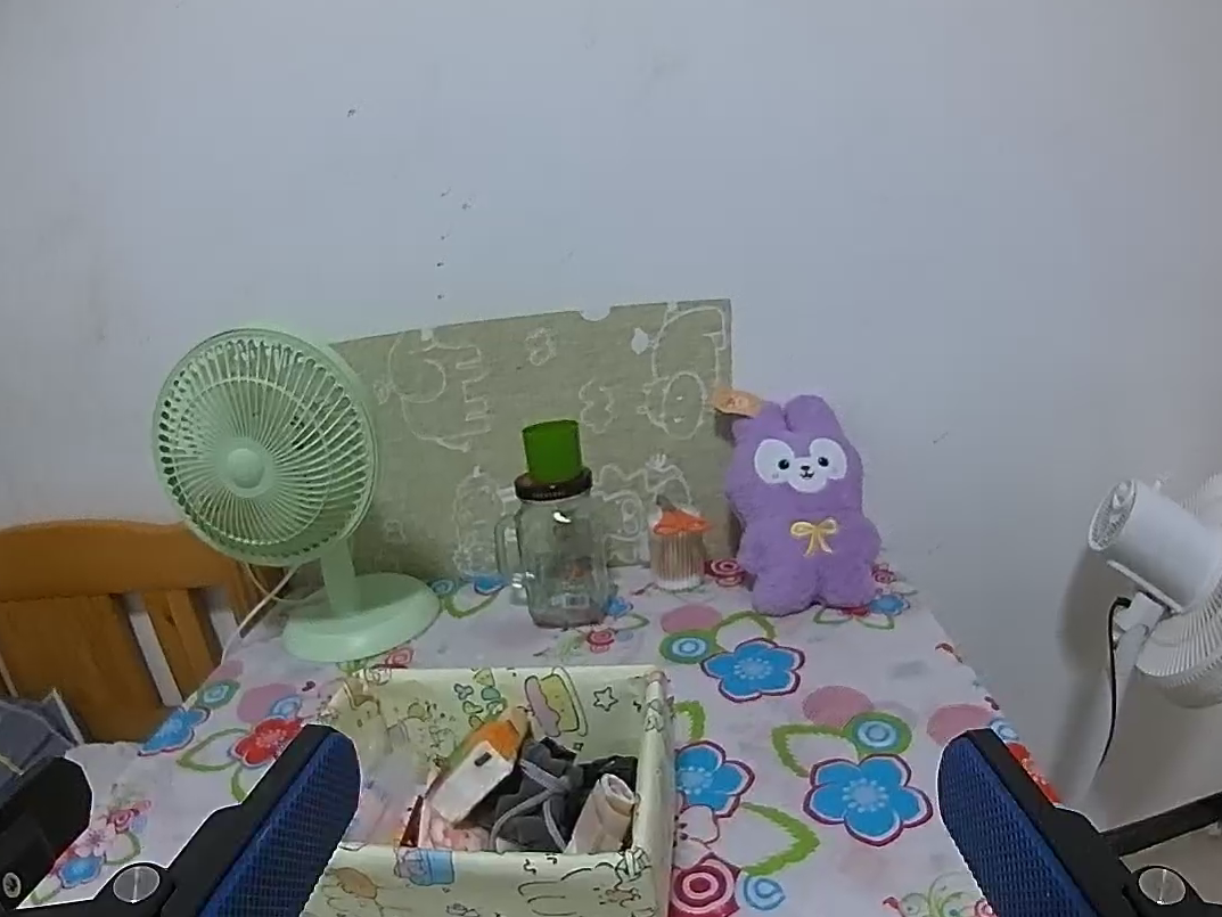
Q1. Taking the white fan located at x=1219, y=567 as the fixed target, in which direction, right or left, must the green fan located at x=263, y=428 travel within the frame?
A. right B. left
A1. A

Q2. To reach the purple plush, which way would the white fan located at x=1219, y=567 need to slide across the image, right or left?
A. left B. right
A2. A

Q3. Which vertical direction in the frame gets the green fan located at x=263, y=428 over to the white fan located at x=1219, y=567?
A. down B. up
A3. A

